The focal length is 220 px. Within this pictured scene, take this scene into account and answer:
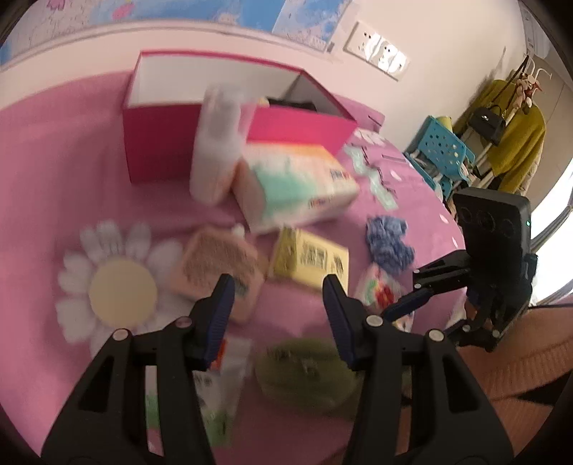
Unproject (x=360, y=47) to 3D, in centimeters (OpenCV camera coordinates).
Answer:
(19.1, -41.8, 36.0)

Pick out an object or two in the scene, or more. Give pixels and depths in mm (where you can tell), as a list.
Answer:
- blurred peach-coloured square pack (215, 272)
- white plastic bottle (218, 143): 167 mm
- glossy tissue pack (297, 186): 198 mm
- yellow rectangular packet (310, 259): 197 mm
- open magenta cardboard box (158, 143): 174 mm
- green plush toy (308, 372): 117 mm

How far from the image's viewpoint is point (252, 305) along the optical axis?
0.561 feet

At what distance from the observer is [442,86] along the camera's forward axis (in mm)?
533

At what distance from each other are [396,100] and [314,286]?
0.68 metres

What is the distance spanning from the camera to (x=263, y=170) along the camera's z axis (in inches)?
7.63

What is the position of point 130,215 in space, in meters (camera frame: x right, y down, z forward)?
(-0.143, -0.011, 0.177)

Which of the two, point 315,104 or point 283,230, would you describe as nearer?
point 283,230

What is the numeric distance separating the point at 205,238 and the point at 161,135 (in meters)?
0.10

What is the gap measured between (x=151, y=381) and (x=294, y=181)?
20.5cm

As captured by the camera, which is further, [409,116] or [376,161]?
[409,116]

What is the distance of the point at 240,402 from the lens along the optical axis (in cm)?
12.1

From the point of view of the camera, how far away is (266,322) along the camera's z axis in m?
0.17

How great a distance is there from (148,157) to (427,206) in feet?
1.70

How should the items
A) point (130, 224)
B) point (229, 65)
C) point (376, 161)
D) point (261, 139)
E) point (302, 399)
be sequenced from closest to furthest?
1. point (302, 399)
2. point (130, 224)
3. point (261, 139)
4. point (229, 65)
5. point (376, 161)

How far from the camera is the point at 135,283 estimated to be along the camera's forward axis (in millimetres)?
148

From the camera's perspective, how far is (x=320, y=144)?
27.5 centimetres

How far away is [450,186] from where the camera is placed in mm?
874
